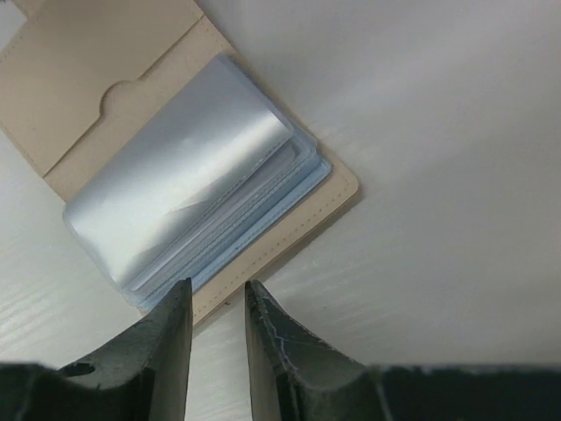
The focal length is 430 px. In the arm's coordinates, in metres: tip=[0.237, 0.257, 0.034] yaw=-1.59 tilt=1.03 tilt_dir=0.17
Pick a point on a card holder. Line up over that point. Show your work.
Card holder: pixel (70, 144)
Spot straight below the gripper: (237, 287)
Gap right in the image ≈ -0.083 m
Gap up in the image ≈ 0.069 m
Image right, in the arm's axes = (cos(yaw), sin(yaw)) = (cos(-1.59), sin(-1.59)) = (-0.019, -1.000)
Image up, in the arm's axes = (-sin(yaw), cos(yaw)) = (1.000, -0.019)
Move = gap right × image right + gap up × image up = -0.083 × (-0.019, -1.000) + 0.069 × (1.000, -0.019) = (0.071, 0.082) m
Target = tip + move = (0.237, 0.257) + (0.071, 0.082) = (0.308, 0.339) m
Length of the move = √(0.071² + 0.082²) = 0.108 m
Already lined up (within 0.02 m)? 0.108 ≥ 0.02, so no
